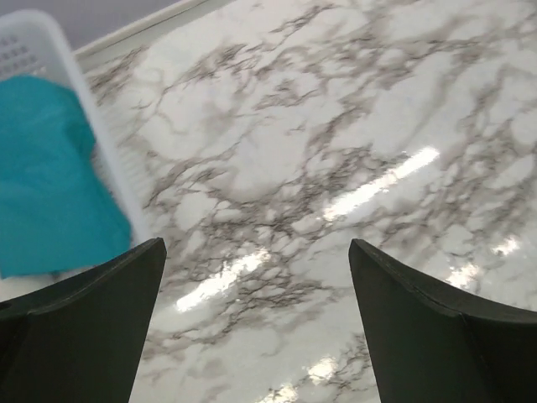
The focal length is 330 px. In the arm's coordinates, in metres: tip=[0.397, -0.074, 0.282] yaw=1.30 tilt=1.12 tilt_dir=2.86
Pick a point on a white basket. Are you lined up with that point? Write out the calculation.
White basket: at (34, 46)
Going straight down, the gripper lands at: (265, 273)
Gap right in the image ≈ -0.258 m
Gap up in the image ≈ 0.247 m
Image right, in the arm's axes = (cos(yaw), sin(yaw)) = (cos(1.30), sin(1.30)) = (0.267, 0.964)
Image up, in the arm's axes = (-sin(yaw), cos(yaw)) = (-0.964, 0.267)
Move = gap right × image right + gap up × image up = -0.258 × (0.267, 0.964) + 0.247 × (-0.964, 0.267) = (-0.307, -0.183) m
Target = tip + move = (0.397, -0.074) + (-0.307, -0.183) = (0.090, -0.257) m
Distance to move = √((-0.307)² + (-0.183)²) = 0.357 m
Lined up (within 0.02 m)? 0.357 ≥ 0.02, so no
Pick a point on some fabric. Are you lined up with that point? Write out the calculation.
Fabric: at (62, 222)
Going straight down, the gripper lands at: (265, 273)
Gap right in the image ≈ -0.221 m
Gap up in the image ≈ 0.053 m
Image right, in the arm's axes = (cos(yaw), sin(yaw)) = (cos(1.30), sin(1.30)) = (0.267, 0.964)
Image up, in the arm's axes = (-sin(yaw), cos(yaw)) = (-0.964, 0.267)
Move = gap right × image right + gap up × image up = -0.221 × (0.267, 0.964) + 0.053 × (-0.964, 0.267) = (-0.110, -0.199) m
Target = tip + move = (0.397, -0.074) + (-0.110, -0.199) = (0.287, -0.273) m
Distance to move = √((-0.110)² + (-0.199)²) = 0.227 m
Lined up (within 0.02 m)? 0.227 ≥ 0.02, so no
